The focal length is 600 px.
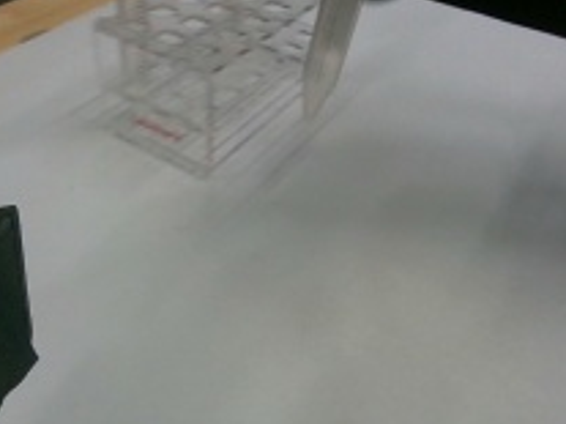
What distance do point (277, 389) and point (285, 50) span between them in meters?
0.273

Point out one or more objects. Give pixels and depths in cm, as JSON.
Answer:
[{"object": "tube", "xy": [334, 25], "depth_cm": 23.6}]

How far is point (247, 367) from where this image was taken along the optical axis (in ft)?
0.840

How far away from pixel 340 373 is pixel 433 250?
0.096m

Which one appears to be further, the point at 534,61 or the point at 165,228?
the point at 534,61

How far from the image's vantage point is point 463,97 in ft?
1.430

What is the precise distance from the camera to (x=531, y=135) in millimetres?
408

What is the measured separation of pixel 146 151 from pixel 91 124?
1.78 inches

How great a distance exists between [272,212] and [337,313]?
2.91 inches

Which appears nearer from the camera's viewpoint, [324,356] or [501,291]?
[324,356]

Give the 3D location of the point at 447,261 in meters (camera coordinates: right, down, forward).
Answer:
(0.086, 0.026, 0.315)

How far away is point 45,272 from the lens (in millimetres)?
283

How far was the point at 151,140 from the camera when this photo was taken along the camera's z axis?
0.358 metres

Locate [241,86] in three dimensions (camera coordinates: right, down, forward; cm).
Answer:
(-2.9, -8.7, 41.0)

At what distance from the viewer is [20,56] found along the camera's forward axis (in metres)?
0.423

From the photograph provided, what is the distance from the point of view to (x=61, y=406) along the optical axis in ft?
0.769

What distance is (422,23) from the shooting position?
52.1 cm
